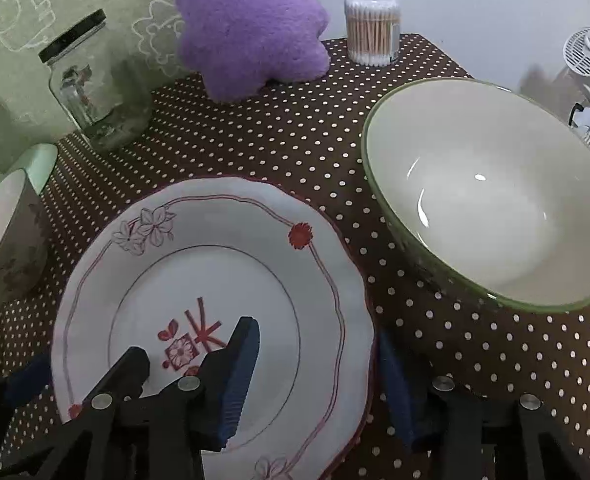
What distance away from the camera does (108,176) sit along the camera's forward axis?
0.793ft

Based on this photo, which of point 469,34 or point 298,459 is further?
point 469,34

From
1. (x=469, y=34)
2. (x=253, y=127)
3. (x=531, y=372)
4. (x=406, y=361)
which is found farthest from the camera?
(x=469, y=34)

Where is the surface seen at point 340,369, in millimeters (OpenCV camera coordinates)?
(17, 49, 105)

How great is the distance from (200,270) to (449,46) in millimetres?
453

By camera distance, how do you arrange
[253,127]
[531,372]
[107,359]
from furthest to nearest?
[253,127]
[107,359]
[531,372]

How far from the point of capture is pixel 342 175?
19.0 cm

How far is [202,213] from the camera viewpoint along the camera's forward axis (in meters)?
0.16

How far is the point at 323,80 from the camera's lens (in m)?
0.26

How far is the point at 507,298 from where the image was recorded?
69mm

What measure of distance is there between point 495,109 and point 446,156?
0.04 metres

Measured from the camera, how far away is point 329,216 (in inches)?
6.90

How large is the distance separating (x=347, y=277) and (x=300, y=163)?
0.11 m

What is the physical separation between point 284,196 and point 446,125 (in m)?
0.09

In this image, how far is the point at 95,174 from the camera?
0.818 ft

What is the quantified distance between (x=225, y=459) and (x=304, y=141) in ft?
0.67

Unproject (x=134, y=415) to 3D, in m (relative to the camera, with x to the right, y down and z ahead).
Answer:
(-0.045, 0.047, 0.063)

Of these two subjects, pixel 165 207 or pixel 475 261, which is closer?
pixel 475 261

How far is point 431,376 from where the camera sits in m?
0.08

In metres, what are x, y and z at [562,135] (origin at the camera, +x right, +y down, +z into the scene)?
(0.136, -0.056, 0.102)

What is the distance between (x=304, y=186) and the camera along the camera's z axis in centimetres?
19.0

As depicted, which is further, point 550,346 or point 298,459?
point 550,346
